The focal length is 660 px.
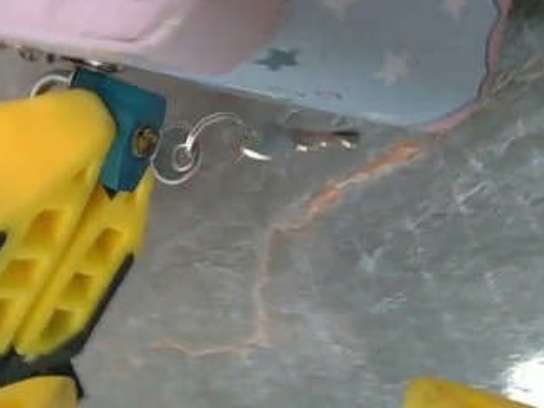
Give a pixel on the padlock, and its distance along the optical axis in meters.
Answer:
[135, 125], 0.151 meters

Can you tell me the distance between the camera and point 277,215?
0.773ft

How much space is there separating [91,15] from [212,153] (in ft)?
0.52

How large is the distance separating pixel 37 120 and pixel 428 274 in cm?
11.3

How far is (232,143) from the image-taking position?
0.25 meters

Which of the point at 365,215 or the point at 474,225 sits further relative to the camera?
the point at 365,215

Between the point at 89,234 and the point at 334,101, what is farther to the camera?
the point at 89,234

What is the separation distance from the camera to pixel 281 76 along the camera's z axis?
0.11 meters

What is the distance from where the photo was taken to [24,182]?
139 millimetres

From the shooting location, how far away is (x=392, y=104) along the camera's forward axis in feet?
0.43

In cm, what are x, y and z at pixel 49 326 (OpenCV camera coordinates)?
(-5.8, 3.2, 17.1)

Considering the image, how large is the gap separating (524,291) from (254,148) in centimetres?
10.8

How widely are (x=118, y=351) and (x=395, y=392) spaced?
0.19 m

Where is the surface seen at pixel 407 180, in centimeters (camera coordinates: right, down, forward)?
(3.8, -0.7, 19.0)

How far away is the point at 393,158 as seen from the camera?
191 mm

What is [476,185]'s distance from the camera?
0.17m

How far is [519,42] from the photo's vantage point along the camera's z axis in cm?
15.7

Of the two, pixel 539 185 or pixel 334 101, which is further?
pixel 539 185
